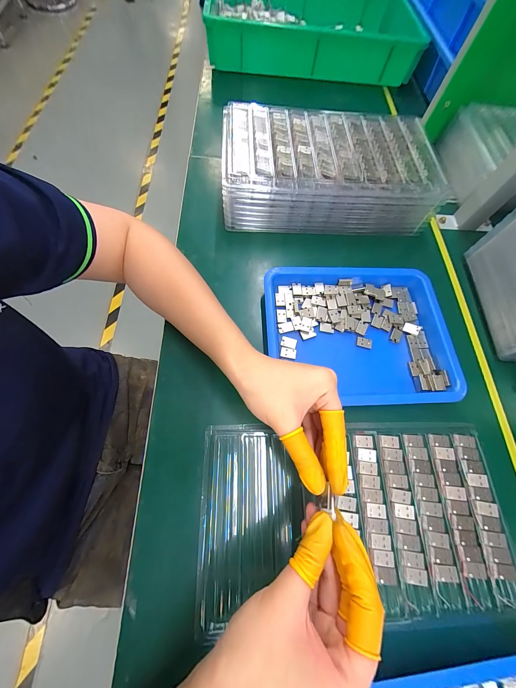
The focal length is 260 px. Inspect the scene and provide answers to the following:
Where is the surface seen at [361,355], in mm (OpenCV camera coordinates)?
(124, 13, 306)

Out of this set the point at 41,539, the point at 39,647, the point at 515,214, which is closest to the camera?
the point at 41,539

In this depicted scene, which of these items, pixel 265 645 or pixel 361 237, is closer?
pixel 265 645

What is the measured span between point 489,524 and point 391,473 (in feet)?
0.319

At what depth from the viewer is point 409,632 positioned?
0.714 ft

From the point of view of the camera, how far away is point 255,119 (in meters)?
0.367

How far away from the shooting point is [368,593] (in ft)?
0.492

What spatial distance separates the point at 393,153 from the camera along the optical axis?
0.343m

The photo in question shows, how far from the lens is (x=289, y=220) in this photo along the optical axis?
358mm

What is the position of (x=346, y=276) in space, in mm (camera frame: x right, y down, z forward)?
(114, -86, 326)

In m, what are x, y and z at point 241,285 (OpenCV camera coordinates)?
(-0.022, -0.076, 0.335)

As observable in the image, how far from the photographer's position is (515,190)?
13.28 inches

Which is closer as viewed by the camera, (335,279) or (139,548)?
(139,548)

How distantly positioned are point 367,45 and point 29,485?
837mm

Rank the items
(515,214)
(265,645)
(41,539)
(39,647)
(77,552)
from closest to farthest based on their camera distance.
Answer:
(265,645) → (41,539) → (515,214) → (77,552) → (39,647)

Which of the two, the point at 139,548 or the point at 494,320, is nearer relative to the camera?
the point at 139,548

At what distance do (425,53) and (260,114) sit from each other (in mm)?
395

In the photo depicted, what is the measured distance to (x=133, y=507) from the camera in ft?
1.282

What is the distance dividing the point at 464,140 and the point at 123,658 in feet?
2.733

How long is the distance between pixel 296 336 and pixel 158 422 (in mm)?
183

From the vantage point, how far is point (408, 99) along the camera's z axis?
0.565 m

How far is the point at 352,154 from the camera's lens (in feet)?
1.114

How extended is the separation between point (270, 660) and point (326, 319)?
0.917ft
